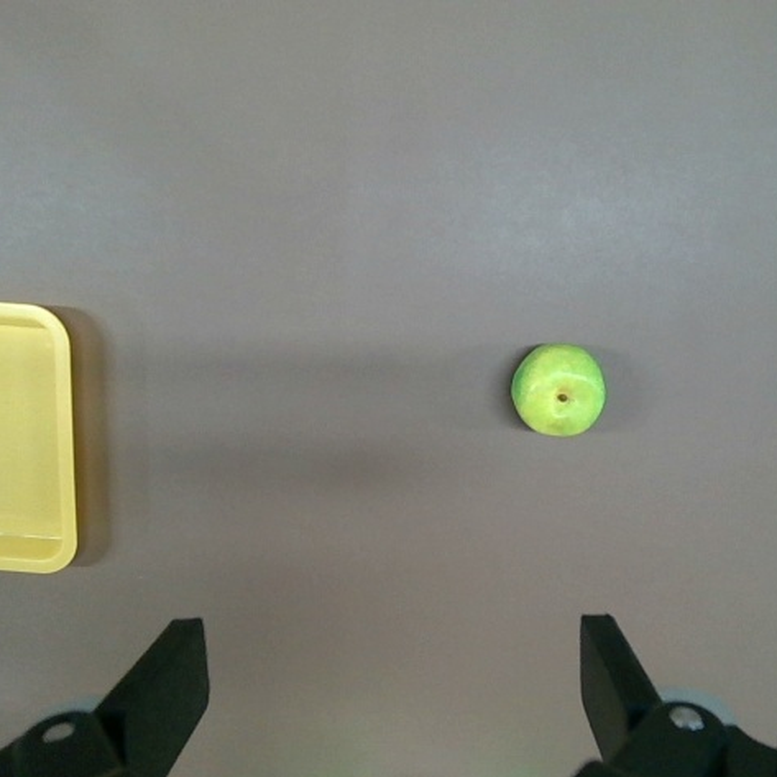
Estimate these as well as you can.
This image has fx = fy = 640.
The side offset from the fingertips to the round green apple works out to 116mm to the right.
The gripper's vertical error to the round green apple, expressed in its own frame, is 26mm up.
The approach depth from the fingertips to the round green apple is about 373mm.
